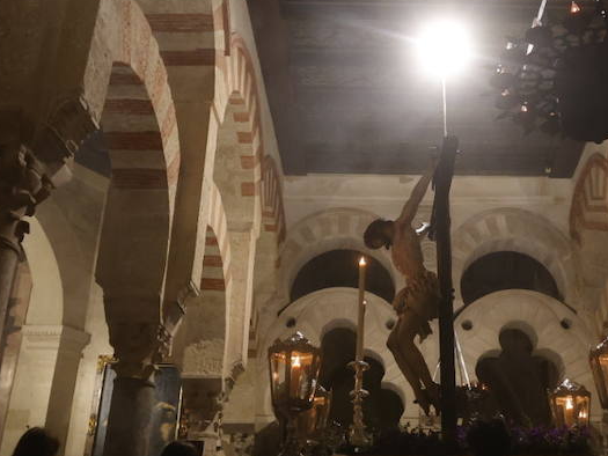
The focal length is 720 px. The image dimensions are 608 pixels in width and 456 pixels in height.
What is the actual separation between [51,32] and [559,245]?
25.8 feet

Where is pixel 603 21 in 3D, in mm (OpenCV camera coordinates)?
(1492, -1025, 3451)

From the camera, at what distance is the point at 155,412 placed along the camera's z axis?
23.1 ft

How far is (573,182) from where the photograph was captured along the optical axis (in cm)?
972

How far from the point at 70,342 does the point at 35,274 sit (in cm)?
95

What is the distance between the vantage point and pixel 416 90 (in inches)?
333

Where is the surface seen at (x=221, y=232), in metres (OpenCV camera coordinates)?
(-0.74, 0.05, 7.02)

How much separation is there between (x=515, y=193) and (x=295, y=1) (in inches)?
176

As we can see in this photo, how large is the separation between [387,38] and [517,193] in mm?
3583

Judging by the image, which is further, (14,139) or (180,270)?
(180,270)

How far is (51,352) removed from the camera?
29.4 feet

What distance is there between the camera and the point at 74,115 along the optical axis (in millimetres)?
3340

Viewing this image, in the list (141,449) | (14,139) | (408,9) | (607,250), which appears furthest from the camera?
(607,250)

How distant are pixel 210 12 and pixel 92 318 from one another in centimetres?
516

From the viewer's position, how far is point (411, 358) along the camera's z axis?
5.51 meters

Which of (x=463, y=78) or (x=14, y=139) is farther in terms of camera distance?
(x=463, y=78)

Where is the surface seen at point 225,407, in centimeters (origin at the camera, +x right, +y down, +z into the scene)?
(-79, 189, 759)

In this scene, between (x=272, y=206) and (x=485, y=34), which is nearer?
(x=485, y=34)

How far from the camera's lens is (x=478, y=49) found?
727 centimetres

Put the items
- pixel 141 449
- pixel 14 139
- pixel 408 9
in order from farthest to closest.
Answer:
pixel 408 9
pixel 141 449
pixel 14 139

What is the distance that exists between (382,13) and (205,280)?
317cm

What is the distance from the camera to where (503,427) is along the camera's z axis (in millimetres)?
2108

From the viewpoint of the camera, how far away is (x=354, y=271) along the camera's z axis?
10643 mm
